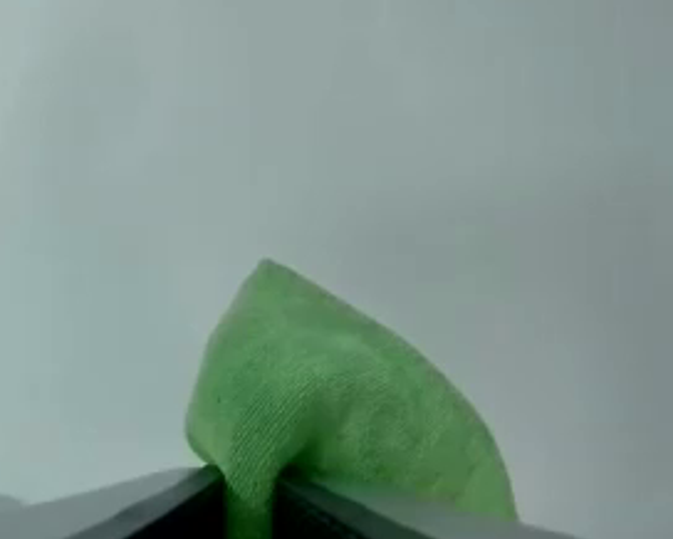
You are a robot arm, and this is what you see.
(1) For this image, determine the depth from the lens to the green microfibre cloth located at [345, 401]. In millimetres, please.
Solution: About 103 millimetres.
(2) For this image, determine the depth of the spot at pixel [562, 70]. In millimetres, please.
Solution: About 535 millimetres.
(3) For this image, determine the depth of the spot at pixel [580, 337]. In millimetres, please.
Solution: About 563 millimetres.
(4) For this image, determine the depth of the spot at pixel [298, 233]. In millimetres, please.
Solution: About 555 millimetres.
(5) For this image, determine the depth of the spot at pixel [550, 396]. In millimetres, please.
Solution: About 571 millimetres.
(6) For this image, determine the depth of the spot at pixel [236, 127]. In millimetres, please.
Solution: About 544 millimetres.
